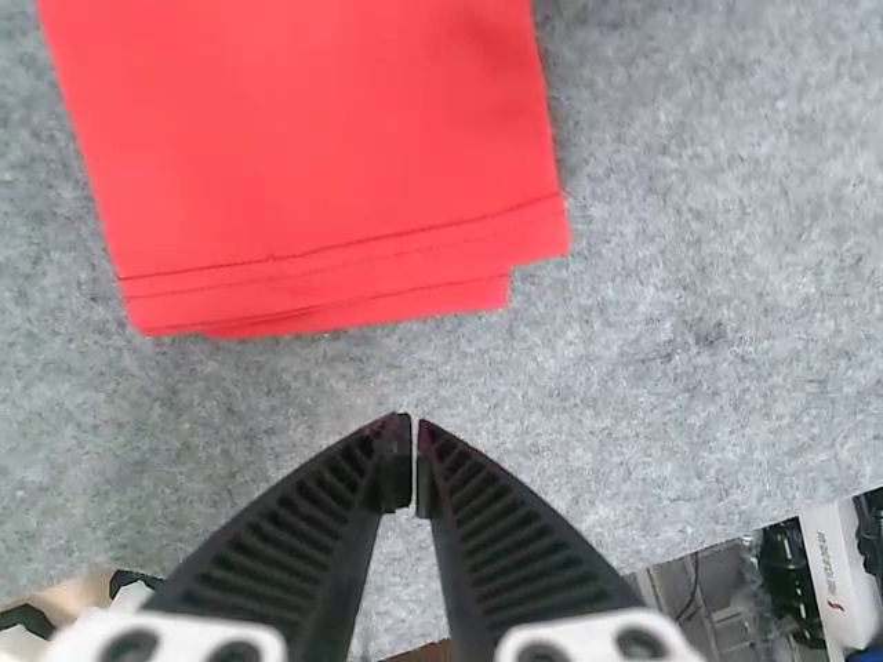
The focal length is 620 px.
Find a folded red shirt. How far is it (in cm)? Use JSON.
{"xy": [304, 137], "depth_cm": 19.4}
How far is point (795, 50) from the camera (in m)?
0.231
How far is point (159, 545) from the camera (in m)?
0.260
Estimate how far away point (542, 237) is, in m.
0.202
